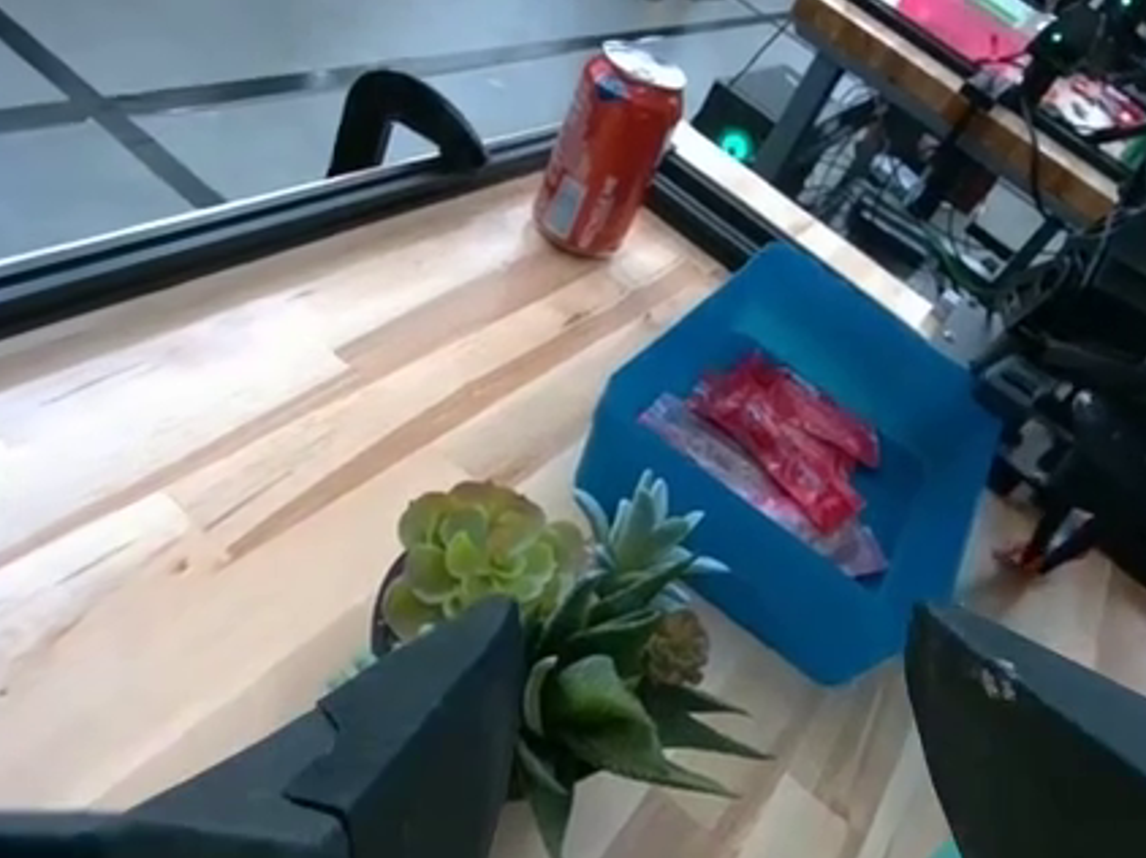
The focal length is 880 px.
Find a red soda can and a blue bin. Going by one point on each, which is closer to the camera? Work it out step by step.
Red soda can: at (628, 101), depth ≈ 51.7 cm
Blue bin: at (786, 308), depth ≈ 58.7 cm
Depths: 51.7 < 58.7
Closer to the camera: red soda can
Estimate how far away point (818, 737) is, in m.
0.406
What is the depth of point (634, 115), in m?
0.522
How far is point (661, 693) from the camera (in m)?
0.270
